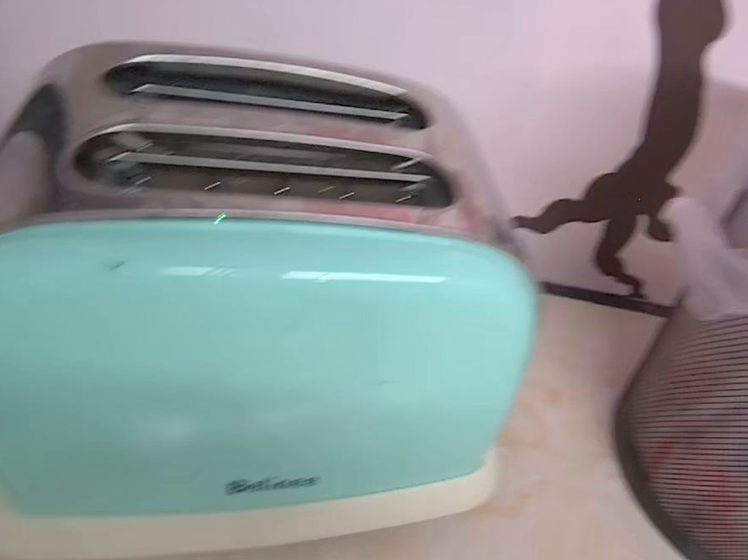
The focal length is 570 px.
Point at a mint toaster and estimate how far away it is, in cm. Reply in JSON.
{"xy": [227, 361], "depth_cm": 22.5}
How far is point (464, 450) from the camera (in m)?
0.32
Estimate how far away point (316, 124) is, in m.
0.26
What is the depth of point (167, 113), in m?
0.24
